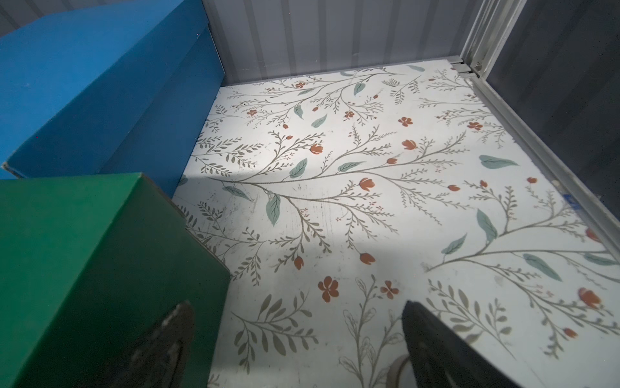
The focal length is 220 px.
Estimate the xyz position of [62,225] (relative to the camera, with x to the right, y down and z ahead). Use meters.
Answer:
(-0.095, 0.013, 0.086)

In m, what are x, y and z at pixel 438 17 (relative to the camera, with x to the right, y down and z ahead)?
(0.228, -0.265, 0.357)

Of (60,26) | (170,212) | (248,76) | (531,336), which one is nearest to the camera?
(170,212)

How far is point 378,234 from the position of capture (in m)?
0.194

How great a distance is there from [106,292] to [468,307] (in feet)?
0.690

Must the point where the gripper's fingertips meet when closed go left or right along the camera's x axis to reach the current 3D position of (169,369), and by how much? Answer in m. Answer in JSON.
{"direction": "left", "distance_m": 0.047}

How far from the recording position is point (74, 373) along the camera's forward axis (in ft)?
0.229

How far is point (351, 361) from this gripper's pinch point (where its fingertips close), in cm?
8.2

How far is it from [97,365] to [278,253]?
0.424 feet

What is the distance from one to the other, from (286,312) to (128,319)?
0.345ft

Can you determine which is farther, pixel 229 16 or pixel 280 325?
pixel 229 16

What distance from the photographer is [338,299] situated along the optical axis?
168mm

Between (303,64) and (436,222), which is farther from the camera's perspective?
(303,64)

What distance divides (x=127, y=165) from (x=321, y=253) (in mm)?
186

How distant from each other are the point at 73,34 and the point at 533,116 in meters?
0.564

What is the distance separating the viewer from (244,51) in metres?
0.399

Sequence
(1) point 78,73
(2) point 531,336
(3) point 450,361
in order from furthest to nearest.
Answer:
(1) point 78,73 → (2) point 531,336 → (3) point 450,361

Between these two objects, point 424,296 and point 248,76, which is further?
point 248,76

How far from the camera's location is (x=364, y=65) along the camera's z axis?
41.4cm

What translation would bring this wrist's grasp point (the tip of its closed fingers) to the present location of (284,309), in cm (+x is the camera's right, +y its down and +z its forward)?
(-1.3, 3.5, 7.3)

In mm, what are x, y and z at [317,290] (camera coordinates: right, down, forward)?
(13, 74, 173)

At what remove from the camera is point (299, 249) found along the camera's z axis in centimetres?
19.5

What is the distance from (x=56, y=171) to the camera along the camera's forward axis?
0.139 m

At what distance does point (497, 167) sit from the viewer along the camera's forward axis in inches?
8.80

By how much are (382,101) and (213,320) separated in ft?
1.037

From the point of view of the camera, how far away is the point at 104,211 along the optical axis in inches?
3.46

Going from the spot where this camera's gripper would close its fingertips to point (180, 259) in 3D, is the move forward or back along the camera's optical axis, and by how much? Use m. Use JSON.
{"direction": "forward", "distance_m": 0.029}
